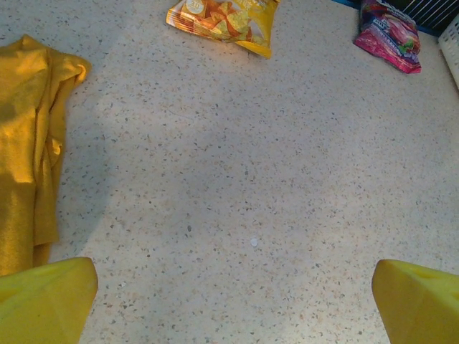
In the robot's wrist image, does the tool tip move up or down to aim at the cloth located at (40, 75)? Up.
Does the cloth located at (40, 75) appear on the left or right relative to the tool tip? Left.
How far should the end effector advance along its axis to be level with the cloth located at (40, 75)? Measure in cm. 16.2 cm.
